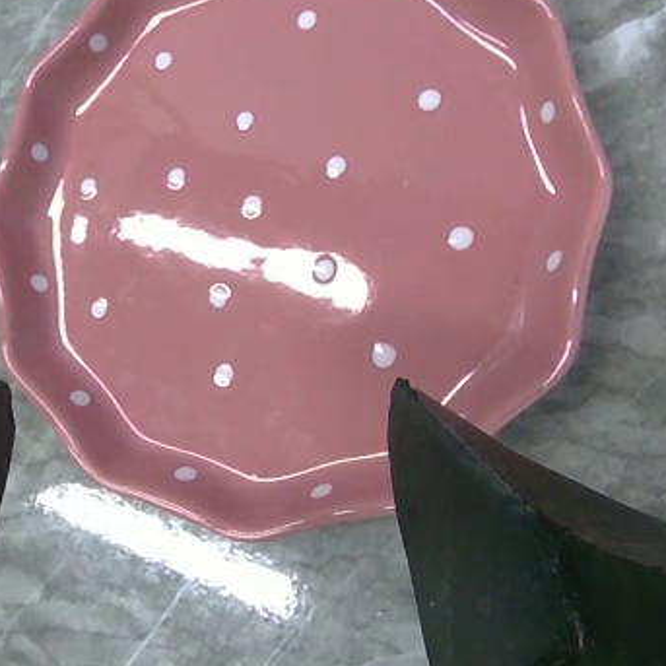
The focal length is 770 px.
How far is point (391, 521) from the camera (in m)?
0.23
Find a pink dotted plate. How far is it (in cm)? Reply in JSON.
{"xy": [305, 175], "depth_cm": 24.2}
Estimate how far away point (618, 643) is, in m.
0.06
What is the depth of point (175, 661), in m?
0.25
